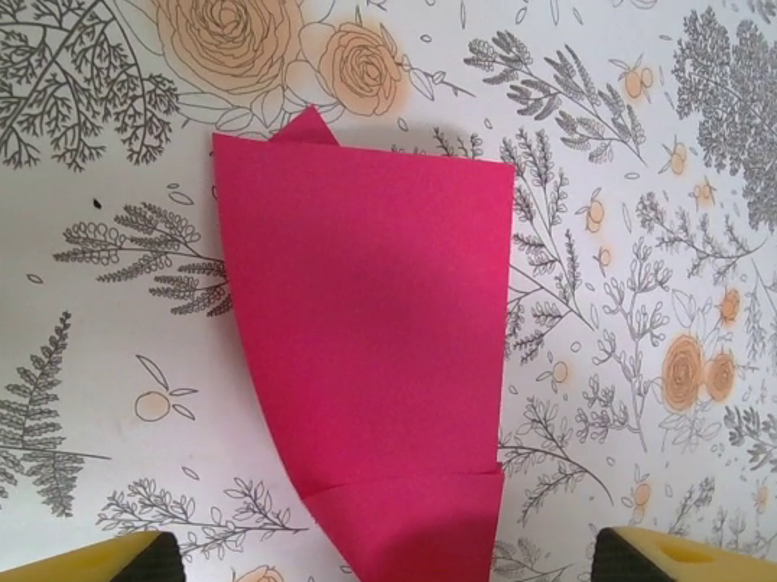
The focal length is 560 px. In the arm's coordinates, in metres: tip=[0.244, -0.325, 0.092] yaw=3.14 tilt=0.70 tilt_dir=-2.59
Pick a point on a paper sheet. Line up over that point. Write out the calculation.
Paper sheet: at (371, 332)
Spot straight below the gripper: (223, 449)
Gap right in the image ≈ 0.046 m
Gap up in the image ≈ 0.030 m
Image right, in the arm's axes = (cos(yaw), sin(yaw)) = (cos(3.14), sin(3.14)) = (-1.000, 0.002)
Image up, in the arm's axes = (-sin(yaw), cos(yaw)) = (-0.002, -1.000)
Move = gap right × image right + gap up × image up = 0.046 × (-1.000, 0.002) + 0.030 × (-0.002, -1.000) = (-0.046, -0.030) m
New position = tip + move = (0.244, -0.325) + (-0.046, -0.030) = (0.198, -0.355) m
Length of the move = √((-0.046)² + (-0.030)²) = 0.055 m
Lined up already (within 0.02 m)? 0.055 ≥ 0.02, so no
